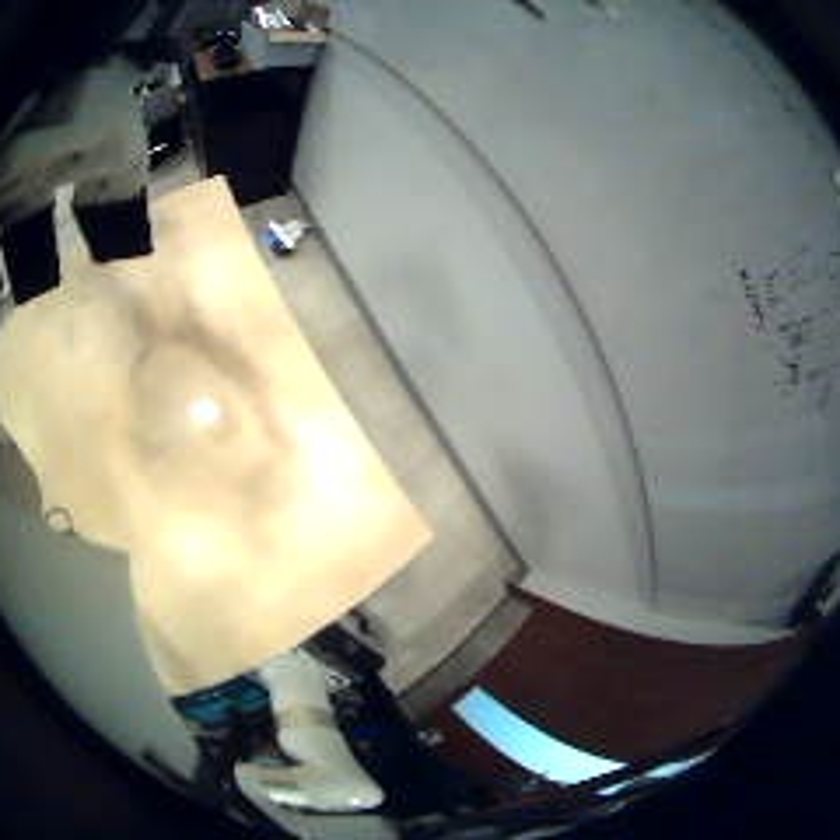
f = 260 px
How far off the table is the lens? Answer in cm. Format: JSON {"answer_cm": 38.8}
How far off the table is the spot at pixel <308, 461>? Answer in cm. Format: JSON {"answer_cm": 0.0}
